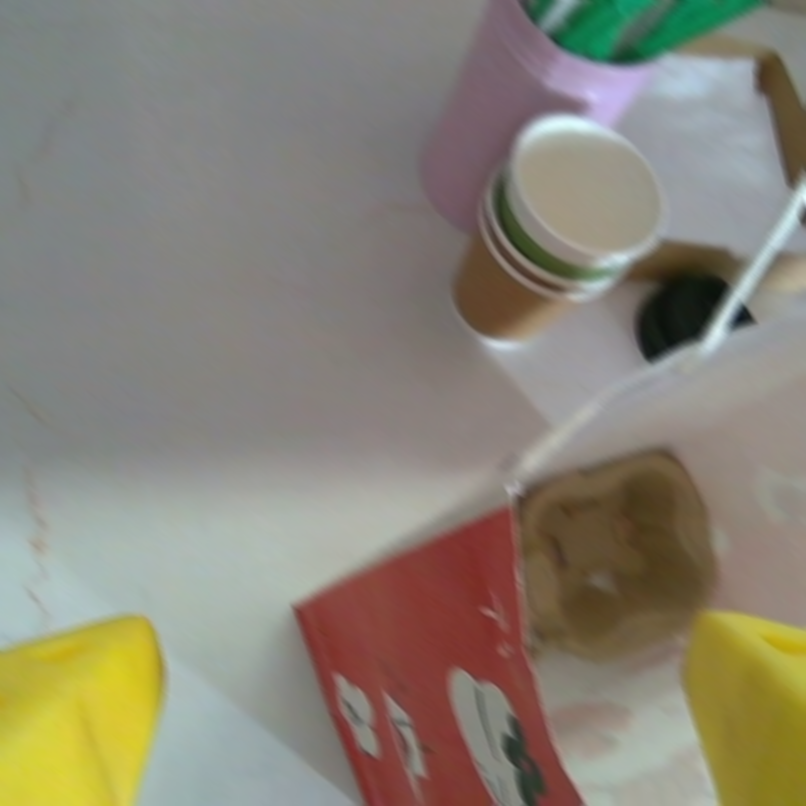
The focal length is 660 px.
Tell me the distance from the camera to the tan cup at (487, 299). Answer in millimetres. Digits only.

394

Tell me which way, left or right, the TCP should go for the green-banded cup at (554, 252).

right

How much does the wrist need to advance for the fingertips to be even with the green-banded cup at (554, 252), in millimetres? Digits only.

260

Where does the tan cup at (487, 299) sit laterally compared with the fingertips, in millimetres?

right: 41

